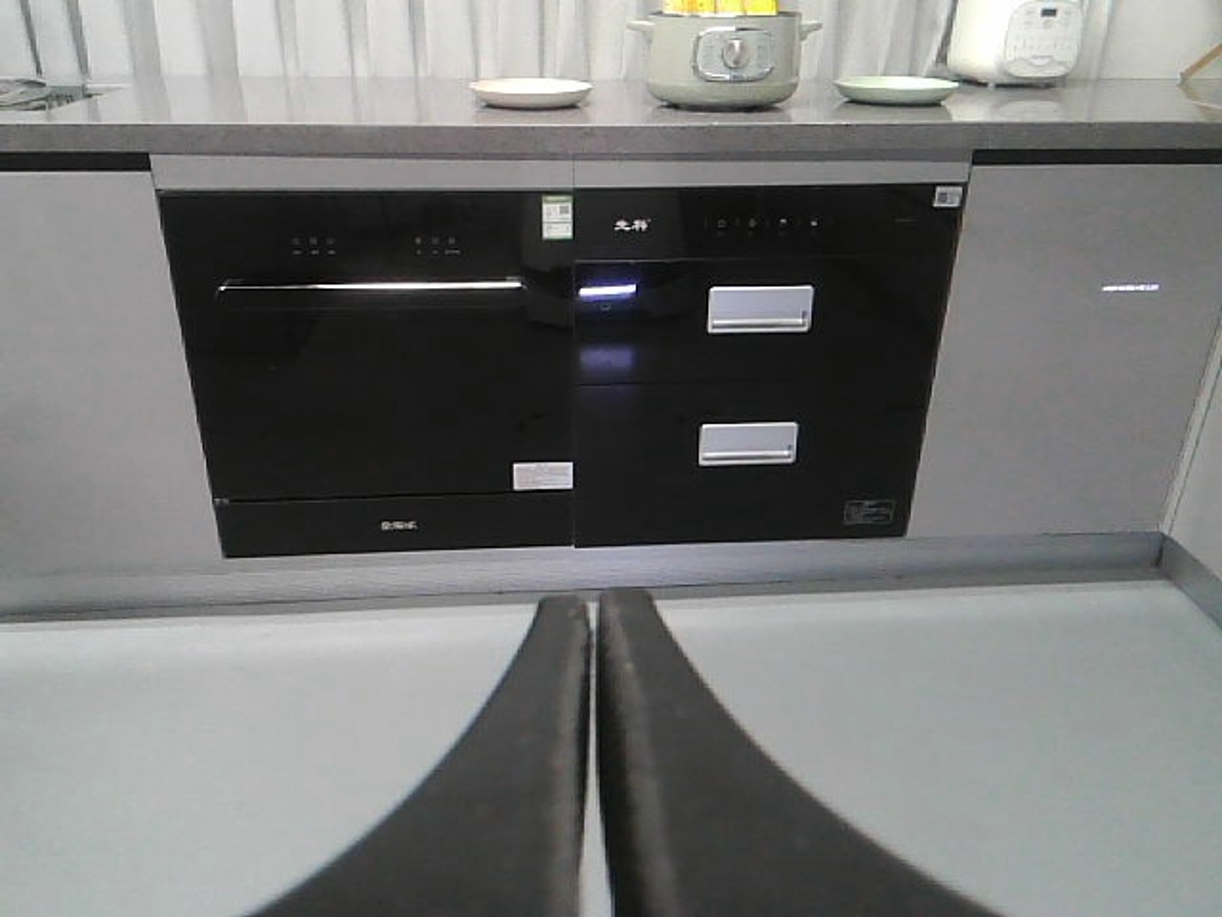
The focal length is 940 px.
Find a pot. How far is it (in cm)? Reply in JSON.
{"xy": [711, 62], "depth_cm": 138.7}
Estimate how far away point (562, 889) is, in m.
0.061
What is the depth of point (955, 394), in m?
1.554
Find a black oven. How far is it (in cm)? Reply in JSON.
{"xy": [379, 342], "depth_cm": 143.7}
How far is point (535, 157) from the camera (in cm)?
133.9
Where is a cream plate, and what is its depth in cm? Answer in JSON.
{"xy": [520, 90], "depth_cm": 154.9}
